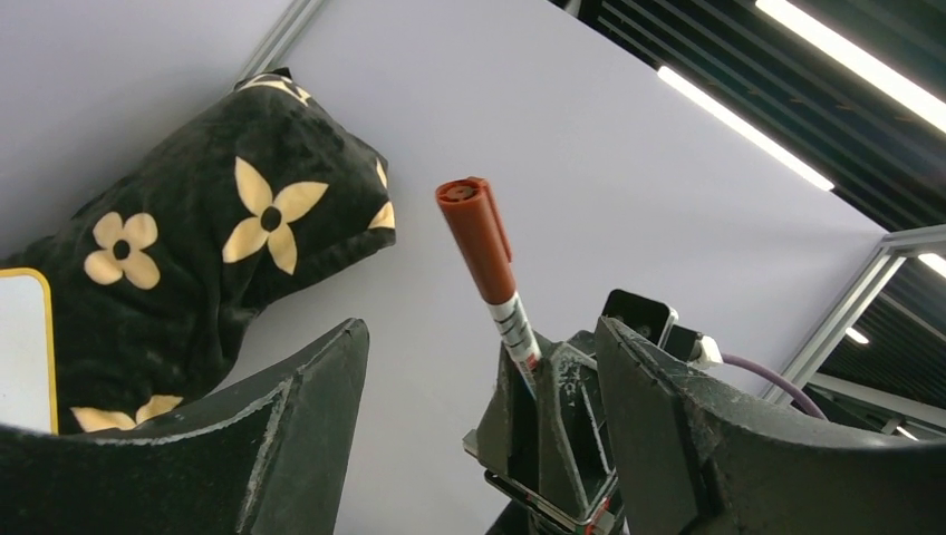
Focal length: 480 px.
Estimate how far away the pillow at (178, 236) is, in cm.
66.1
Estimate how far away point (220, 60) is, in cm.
80.3
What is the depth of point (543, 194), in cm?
80.4
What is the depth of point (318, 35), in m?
0.846
